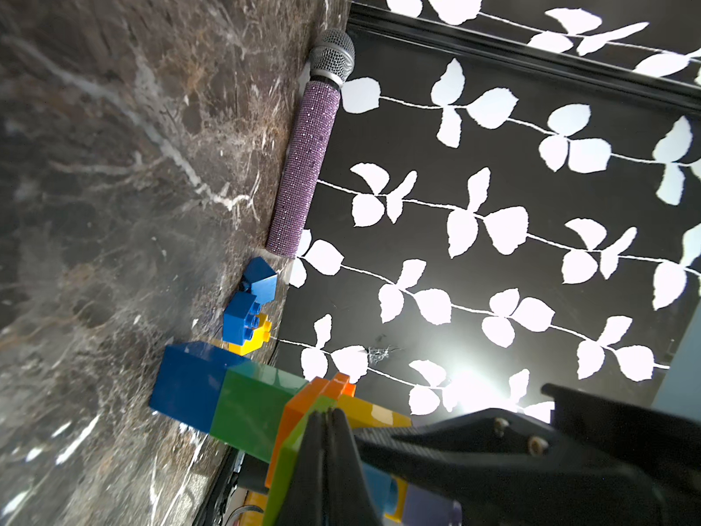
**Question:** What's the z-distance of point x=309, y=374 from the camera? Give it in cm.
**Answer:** 79.1 cm

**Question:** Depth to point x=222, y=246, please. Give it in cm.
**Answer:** 20.4 cm

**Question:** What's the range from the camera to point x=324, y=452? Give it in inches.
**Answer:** 3.0 in

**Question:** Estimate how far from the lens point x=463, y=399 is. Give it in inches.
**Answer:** 31.9 in

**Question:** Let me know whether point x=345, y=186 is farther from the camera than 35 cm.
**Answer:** yes

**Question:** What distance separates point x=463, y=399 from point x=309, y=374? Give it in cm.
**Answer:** 40.7 cm

